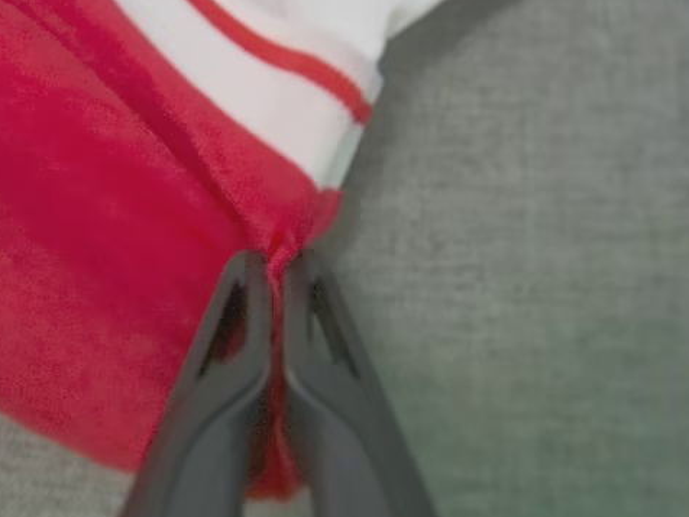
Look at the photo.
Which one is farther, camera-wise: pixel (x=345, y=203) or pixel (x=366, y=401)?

pixel (x=345, y=203)

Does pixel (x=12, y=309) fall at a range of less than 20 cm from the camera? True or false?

True

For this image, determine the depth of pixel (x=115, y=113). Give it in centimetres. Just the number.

10.3

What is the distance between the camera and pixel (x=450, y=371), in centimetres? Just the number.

10.9

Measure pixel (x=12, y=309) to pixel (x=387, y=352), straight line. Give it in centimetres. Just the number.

5.5

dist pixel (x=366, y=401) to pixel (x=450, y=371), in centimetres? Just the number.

3.4

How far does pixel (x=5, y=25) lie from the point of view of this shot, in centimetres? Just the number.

10.1

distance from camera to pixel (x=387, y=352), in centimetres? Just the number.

10.9

